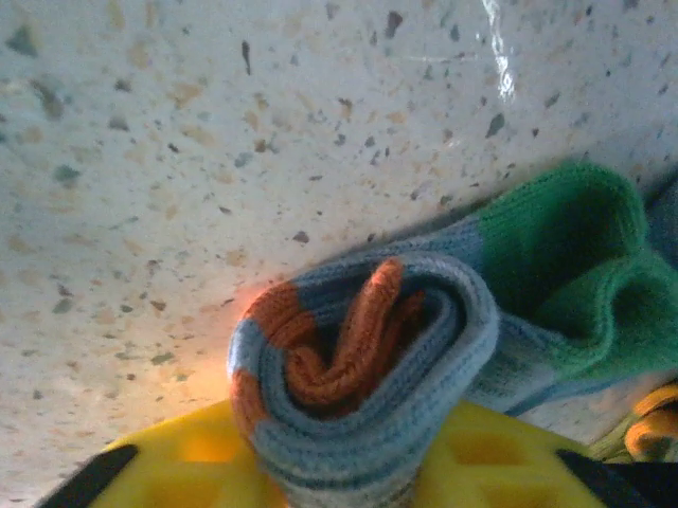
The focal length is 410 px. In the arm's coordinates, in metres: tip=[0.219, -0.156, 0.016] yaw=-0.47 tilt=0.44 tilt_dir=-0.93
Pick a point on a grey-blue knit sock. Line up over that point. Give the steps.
Grey-blue knit sock: pixel (456, 318)
Spot straight below the gripper: (331, 376)
Gap right in the image ≈ 0.017 m
Gap up in the image ≈ 0.030 m
Image right, in the arm's axes = (cos(yaw), sin(yaw)) = (cos(-0.47), sin(-0.47)) = (0.892, -0.453)
Image up, in the arm's axes = (-sin(yaw), cos(yaw)) = (0.453, 0.892)
Move = gap right × image right + gap up × image up = 0.017 × (0.892, -0.453) + 0.030 × (0.453, 0.892) = (0.029, 0.019) m
Target = tip + move = (0.219, -0.156) + (0.029, 0.019) = (0.248, -0.137) m
Distance to move = √(0.029² + 0.019²) = 0.035 m
Lined up before moving (within 0.02 m)? 0.035 ≥ 0.02, so no
